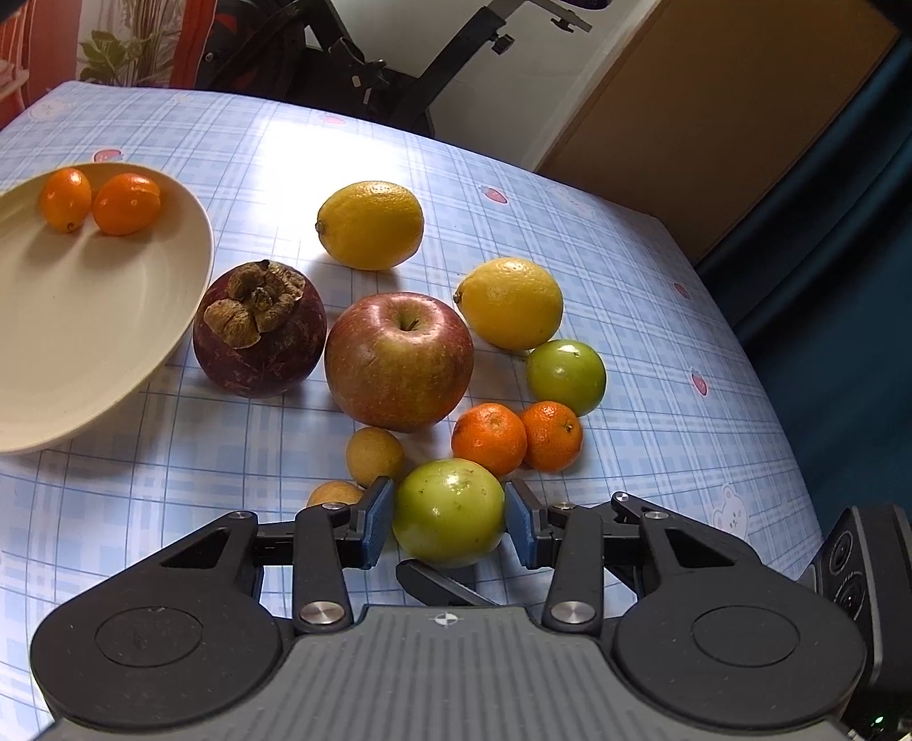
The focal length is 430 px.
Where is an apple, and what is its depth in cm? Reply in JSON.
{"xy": [400, 353], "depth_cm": 15.8}
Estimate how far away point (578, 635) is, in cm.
5.6
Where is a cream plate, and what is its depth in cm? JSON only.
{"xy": [96, 309], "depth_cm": 15.7}
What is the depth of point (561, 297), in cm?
23.7
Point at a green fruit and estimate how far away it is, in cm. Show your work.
Position in the image: (565, 371)
Edge pixels: (527, 359), (605, 389)
Size in pixels = √((605 - 527)² + (389 - 359)²) = 84 px
True size ≈ 4.8 cm
Depth = focal length · true size / size in pixels = 430 · 4.8 / 84 = 24.6 cm
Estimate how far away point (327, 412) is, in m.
0.19
